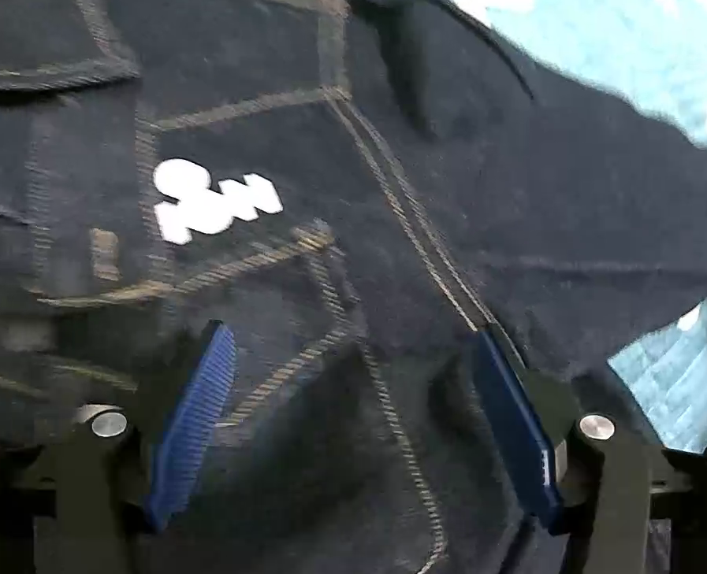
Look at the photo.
Operator: How far back from the lens is the spot at (139, 341)?
A. 0.132 m
B. 0.374 m
C. 0.222 m
Robot: A
Operator: Give me the depth of the spot at (504, 396).
A. 0.162 m
B. 0.093 m
Robot: B
Operator: Quick one: how much further out is the spot at (537, 288) than the spot at (227, 456)?
A. 0.076 m
B. 0.047 m
C. 0.122 m
Robot: B
Operator: Need depth of the spot at (263, 64) from the camera.
A. 0.183 m
B. 0.102 m
C. 0.056 m
D. 0.330 m
Robot: A
Operator: I need to know: is the spot at (544, 359) over 0.088 m from the camera?
A. No
B. Yes
Robot: B
Operator: Does the spot at (482, 170) fall at a range of less than 0.42 m from the camera?
A. No
B. Yes
Robot: B
Operator: Give the 3D distance separating the spot at (544, 359) and the spot at (263, 64).
A. 0.094 m
B. 0.164 m
Robot: B
